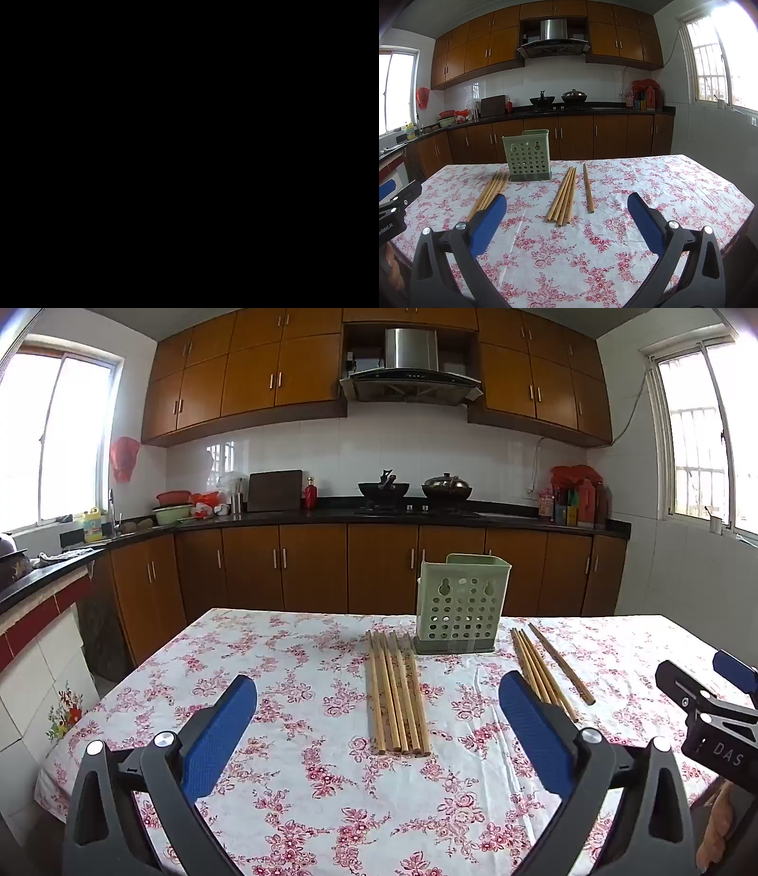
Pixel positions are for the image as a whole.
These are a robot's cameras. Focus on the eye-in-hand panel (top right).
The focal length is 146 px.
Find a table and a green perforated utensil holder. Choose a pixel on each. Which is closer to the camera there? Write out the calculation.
Table: pixel (674, 184), depth ≈ 35.2 cm
Green perforated utensil holder: pixel (527, 155), depth ≈ 40.5 cm
Comparison: 35.2 < 40.5
Answer: table
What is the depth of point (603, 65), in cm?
183.0
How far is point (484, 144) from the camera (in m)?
1.537
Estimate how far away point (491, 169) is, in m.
0.504
